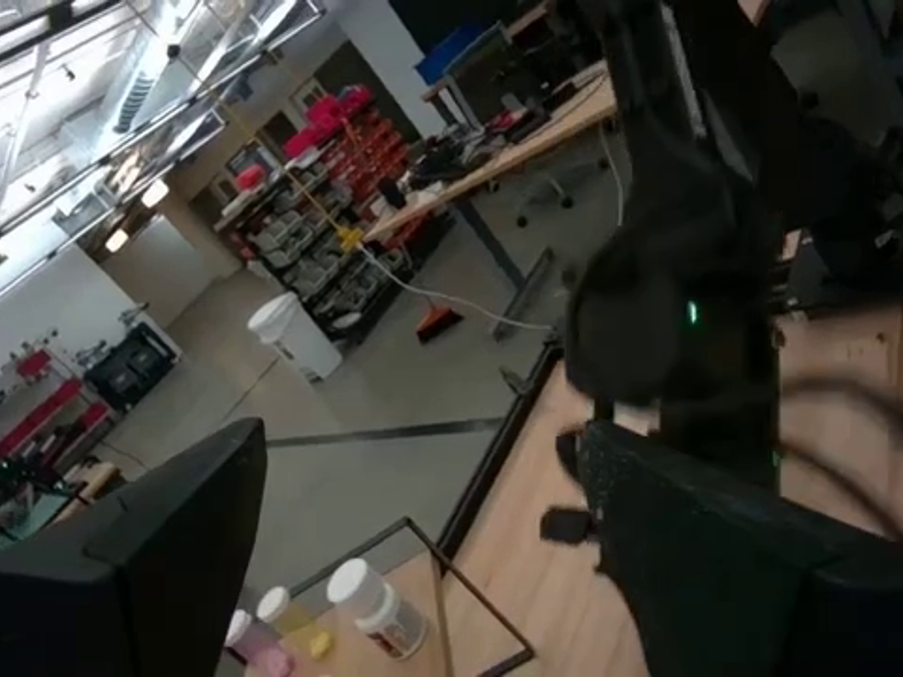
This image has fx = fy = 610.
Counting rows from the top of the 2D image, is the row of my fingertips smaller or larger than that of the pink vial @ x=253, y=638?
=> smaller
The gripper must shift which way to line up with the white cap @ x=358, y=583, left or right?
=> left
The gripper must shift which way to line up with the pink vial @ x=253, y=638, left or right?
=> left
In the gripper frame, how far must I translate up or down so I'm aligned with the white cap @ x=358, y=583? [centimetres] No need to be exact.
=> down 22
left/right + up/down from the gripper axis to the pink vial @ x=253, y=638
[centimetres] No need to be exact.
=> left 11 / down 31
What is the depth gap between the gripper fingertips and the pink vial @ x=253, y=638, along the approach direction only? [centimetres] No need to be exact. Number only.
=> 26
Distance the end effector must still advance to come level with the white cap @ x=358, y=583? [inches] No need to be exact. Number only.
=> 9
